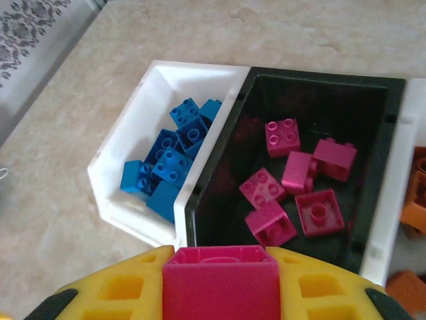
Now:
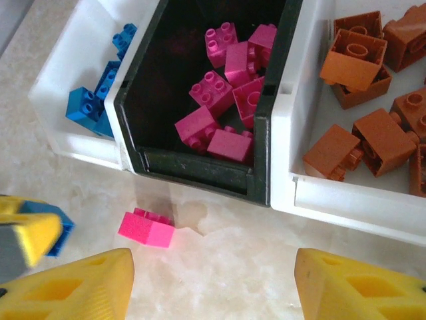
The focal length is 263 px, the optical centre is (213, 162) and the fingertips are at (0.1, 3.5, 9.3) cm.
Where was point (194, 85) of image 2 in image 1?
[245, 182]
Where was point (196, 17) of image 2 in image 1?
[259, 106]
